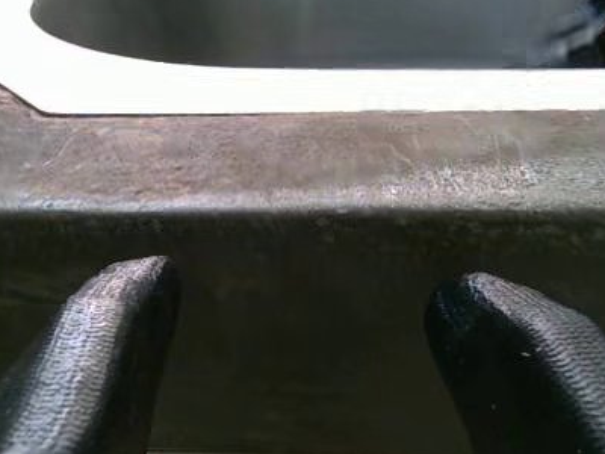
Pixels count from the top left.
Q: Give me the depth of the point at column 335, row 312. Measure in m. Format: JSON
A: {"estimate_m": 0.115}
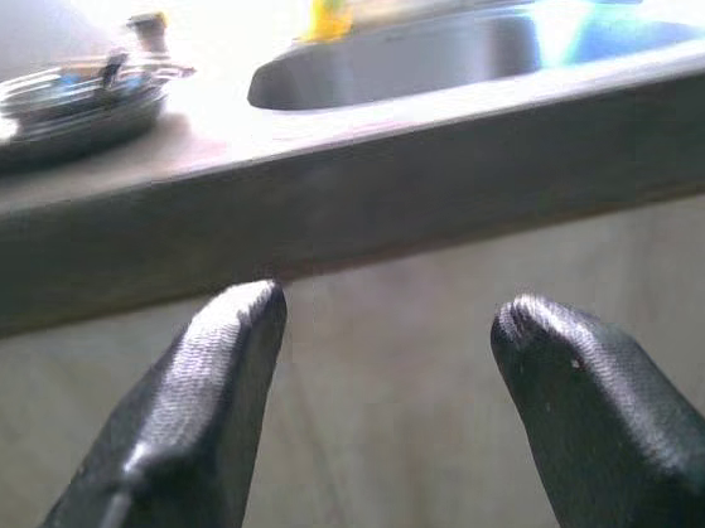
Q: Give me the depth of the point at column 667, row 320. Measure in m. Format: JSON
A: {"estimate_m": 0.428}
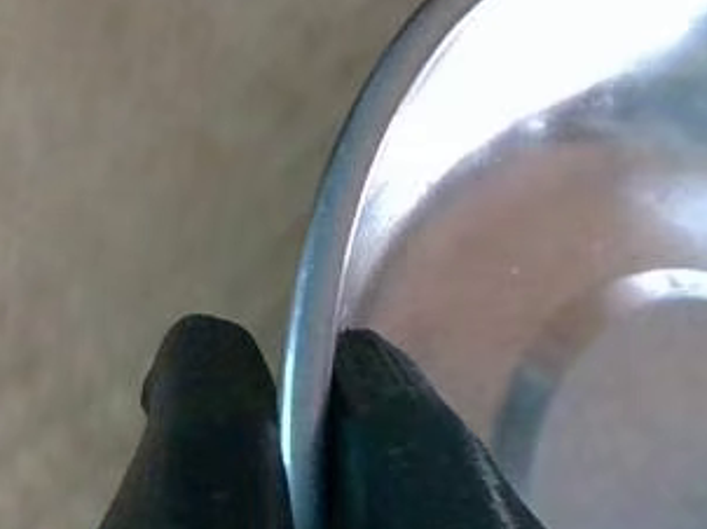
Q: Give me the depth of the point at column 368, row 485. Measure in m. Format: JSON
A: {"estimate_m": 0.071}
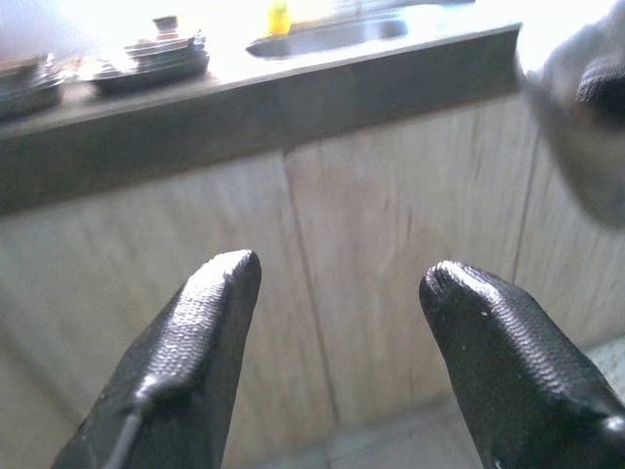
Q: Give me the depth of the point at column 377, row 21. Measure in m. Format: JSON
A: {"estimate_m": 0.908}
